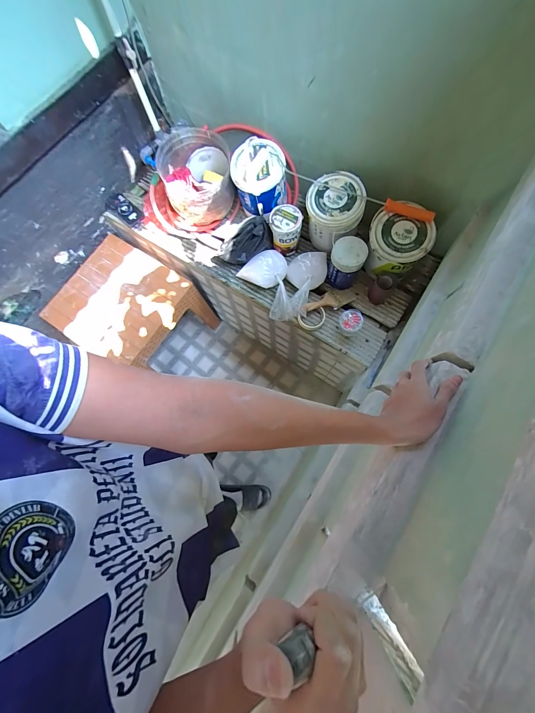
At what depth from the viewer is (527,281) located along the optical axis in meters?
0.422

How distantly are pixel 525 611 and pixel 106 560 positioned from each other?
1.019 feet

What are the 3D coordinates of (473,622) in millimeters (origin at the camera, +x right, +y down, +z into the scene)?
(115, 148, 163)

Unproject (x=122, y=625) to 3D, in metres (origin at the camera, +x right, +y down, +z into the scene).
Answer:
(-0.125, 0.232, 0.252)

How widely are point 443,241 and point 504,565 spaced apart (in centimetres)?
97.8

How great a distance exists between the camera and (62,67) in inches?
31.29

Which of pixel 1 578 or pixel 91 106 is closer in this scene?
pixel 1 578

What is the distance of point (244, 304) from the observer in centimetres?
116.6

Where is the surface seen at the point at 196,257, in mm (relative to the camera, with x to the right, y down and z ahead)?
(-271, -379, 1119)

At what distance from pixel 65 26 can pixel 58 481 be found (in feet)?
3.755

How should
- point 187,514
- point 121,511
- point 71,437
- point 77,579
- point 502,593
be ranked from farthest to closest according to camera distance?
point 187,514 > point 121,511 > point 71,437 > point 77,579 > point 502,593

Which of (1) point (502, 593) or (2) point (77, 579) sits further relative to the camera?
(2) point (77, 579)

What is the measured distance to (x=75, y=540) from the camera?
0.242 meters

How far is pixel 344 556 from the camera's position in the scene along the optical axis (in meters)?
0.371

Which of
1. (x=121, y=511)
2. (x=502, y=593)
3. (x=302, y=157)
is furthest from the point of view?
(x=302, y=157)

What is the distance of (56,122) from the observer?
2.799 feet

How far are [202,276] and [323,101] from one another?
675mm

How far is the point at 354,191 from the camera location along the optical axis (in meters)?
0.912

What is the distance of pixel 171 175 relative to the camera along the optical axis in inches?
40.15

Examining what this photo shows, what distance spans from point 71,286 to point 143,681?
1.271 m

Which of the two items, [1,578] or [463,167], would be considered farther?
[463,167]

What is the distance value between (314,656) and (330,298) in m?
0.967

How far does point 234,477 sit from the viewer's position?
4.756ft
